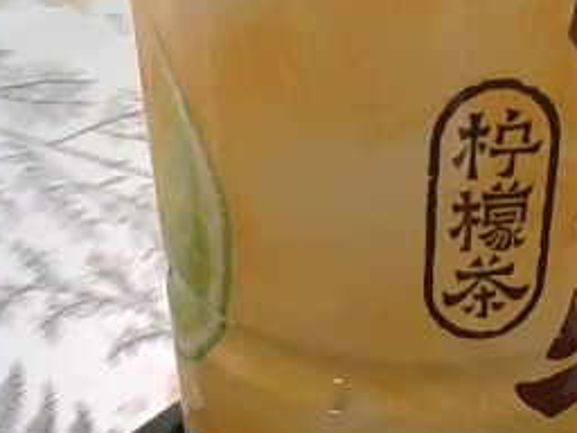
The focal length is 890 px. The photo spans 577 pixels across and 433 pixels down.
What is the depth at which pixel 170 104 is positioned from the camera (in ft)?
0.273

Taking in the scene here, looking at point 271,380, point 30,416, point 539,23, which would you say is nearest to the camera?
point 539,23

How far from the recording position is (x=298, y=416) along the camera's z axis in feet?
0.288

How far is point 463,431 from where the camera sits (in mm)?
85

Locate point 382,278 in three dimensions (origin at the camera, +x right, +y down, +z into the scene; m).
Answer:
(0.008, 0.005, 0.078)

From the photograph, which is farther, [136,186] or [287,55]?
[136,186]

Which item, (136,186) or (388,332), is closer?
(388,332)

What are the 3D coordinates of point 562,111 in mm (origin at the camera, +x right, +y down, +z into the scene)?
(22, -9, 71)

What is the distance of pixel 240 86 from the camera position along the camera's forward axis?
76 millimetres

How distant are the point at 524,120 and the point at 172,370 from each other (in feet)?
0.770

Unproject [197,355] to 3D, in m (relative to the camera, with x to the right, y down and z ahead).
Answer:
(-0.010, 0.015, 0.096)

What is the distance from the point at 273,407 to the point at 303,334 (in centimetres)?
1.0

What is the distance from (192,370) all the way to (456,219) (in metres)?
0.038

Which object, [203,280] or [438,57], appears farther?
[203,280]

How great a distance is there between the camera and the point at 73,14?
0.881ft

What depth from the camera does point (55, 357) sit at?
0.306m

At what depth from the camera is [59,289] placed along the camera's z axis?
0.297 metres

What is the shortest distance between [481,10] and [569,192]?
0.018 m

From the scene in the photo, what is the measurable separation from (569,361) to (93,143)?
21.5cm

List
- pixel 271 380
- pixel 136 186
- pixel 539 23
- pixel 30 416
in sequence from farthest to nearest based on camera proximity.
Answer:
pixel 30 416 → pixel 136 186 → pixel 271 380 → pixel 539 23

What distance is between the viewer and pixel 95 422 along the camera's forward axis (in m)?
0.308

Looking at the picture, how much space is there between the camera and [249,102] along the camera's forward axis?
7.6 centimetres
